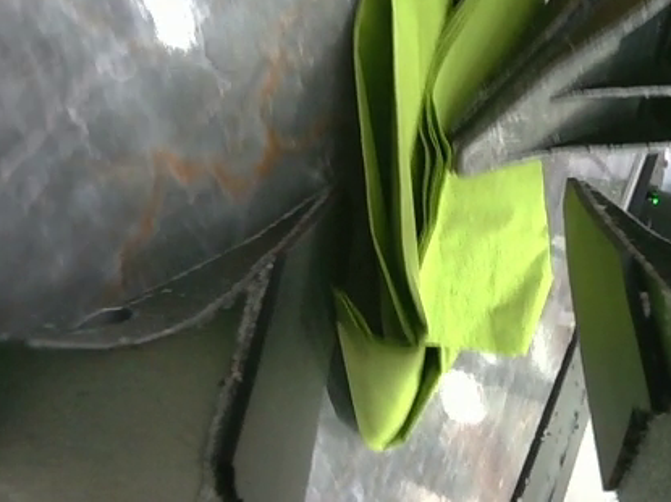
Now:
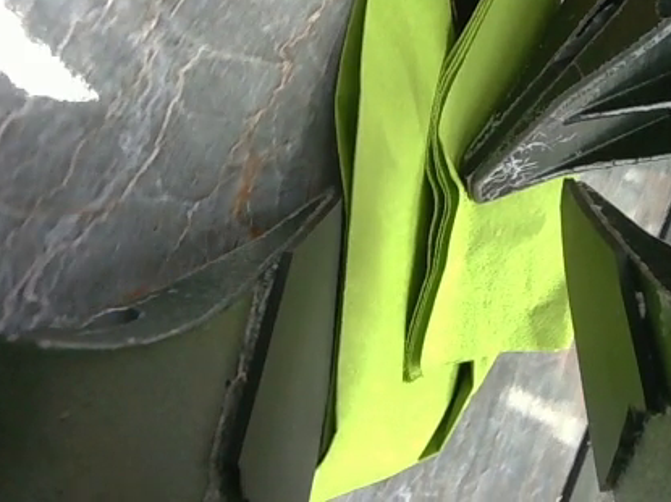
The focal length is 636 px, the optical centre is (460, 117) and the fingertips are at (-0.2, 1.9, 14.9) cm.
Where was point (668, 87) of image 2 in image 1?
[644, 76]
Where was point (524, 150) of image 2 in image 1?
[512, 123]
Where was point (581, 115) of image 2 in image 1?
[566, 91]
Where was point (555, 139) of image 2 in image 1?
[539, 115]
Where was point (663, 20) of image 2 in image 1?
out of view
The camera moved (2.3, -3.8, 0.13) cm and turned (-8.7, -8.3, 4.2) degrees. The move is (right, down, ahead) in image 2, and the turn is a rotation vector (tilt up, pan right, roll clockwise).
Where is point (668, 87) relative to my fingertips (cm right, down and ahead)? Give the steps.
Same point in image 1: (644, 76)
Lens distortion: small
Without the rotation = (644, 76) rotated by (8.7, 8.3, -4.2) degrees = (747, -46)
Shift in y = -46 − 87 = -133 px
Pixels from centre = -46 − 117 = -163 px
Depth = (focal length × move down − pixels from centre × move ahead) ÷ shift = (636 × (-3.8) − (-163) × 0.13) ÷ (-133) = (-2416.8 − (-21.19)) ÷ (-133) = -2395.61 ÷ (-133) = 18.0 cm
Right of the camera = (x − centre x) × depth ÷ focal length = (668 − 460) × 18.0 ÷ 636 = 5.9 cm
Down from the camera = (y − centre y) × depth ÷ focal length = (87 − 117) × 18.0 ÷ 636 = -0.8 cm
From the fingertips = (right, down, depth) − fingertips = (5.9, -0.8, 18.0) − (-0.2, 1.9, 14.9) = (6.1, -2.7, 3.1) cm
Is that point where the fingertips would close? no
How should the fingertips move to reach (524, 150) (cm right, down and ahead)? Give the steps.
Same point in image 1: (512, 123)
Lens distortion: small
Without the rotation = (512, 123) rotated by (8.7, 8.3, -4.2) degrees = (604, 17)
Shift in y = 17 − 150 = -133 px
Pixels from centre = 17 − 117 = -100 px
Depth = (focal length × move down − pixels from centre × move ahead) ÷ shift = (636 × (-3.8) − (-100) × 0.13) ÷ (-133) = (-2416.8 − (-13)) ÷ (-133) = -2403.8 ÷ (-133) = 18.1 cm
Right of the camera = (x − centre x) × depth ÷ focal length = (524 − 460) × 18.1 ÷ 636 = 1.8 cm
Down from the camera = (y − centre y) × depth ÷ focal length = (150 − 117) × 18.1 ÷ 636 = 0.9 cm
From the fingertips = (right, down, depth) − fingertips = (1.8, 0.9, 18.1) − (-0.2, 1.9, 14.9) = (2.0, -1.0, 3.2) cm
Is that point where the fingertips would close? no
